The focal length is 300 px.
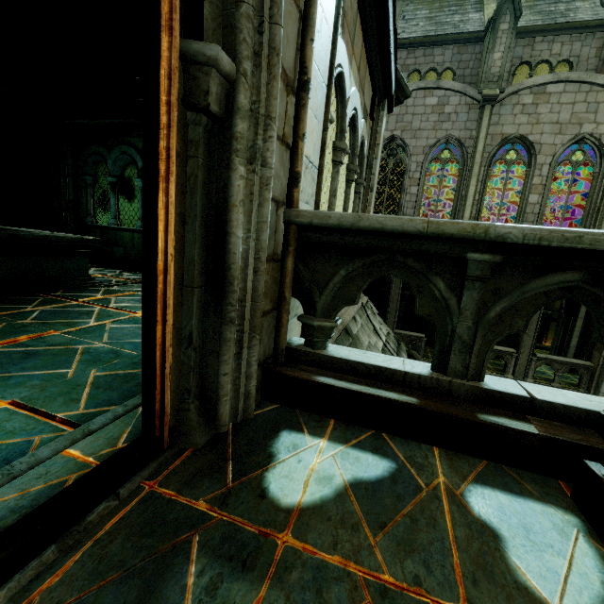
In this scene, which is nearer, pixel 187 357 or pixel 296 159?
pixel 187 357

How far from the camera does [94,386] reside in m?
2.25

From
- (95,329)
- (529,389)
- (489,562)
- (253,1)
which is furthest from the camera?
(95,329)

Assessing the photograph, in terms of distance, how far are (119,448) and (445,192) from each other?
33.6m

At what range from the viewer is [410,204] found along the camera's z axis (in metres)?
17.2

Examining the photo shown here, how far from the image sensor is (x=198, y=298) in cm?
151

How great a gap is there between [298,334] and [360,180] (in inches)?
151

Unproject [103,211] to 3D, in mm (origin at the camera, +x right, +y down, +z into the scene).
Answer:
(-29314, -13299, 44562)

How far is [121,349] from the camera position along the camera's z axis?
3045mm

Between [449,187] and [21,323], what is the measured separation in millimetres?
34691

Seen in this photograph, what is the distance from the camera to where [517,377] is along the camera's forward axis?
14008mm

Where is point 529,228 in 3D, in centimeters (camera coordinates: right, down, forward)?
(119, -38, 158)

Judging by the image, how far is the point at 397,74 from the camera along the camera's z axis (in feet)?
19.0

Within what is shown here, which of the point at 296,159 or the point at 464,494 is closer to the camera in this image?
the point at 464,494

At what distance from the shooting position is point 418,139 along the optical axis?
16609 mm

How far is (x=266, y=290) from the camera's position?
1.88 meters

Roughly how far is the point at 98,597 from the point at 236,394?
0.95 m

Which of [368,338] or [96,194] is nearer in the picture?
[368,338]

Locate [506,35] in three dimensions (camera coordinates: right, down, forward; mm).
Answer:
(9932, -12959, 14680)

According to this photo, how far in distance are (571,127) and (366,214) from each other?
1960 cm

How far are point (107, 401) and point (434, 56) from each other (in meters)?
24.9

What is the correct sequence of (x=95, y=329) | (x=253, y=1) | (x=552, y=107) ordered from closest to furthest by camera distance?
(x=253, y=1)
(x=95, y=329)
(x=552, y=107)

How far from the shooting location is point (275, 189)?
69.6 inches
